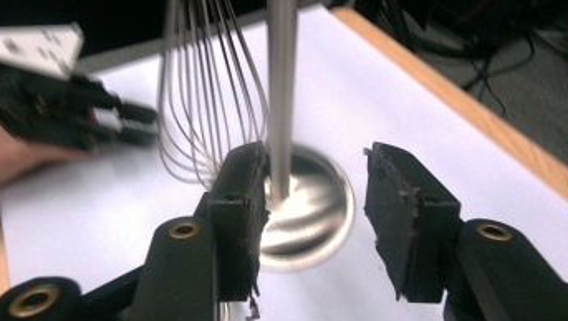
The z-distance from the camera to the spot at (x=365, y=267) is 32.3 centimeters.
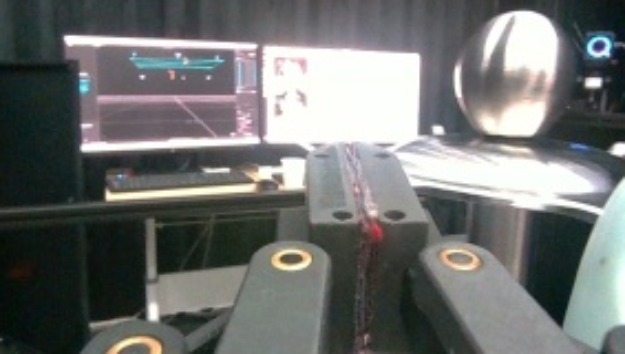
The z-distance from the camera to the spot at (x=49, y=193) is 149.3 centimeters.
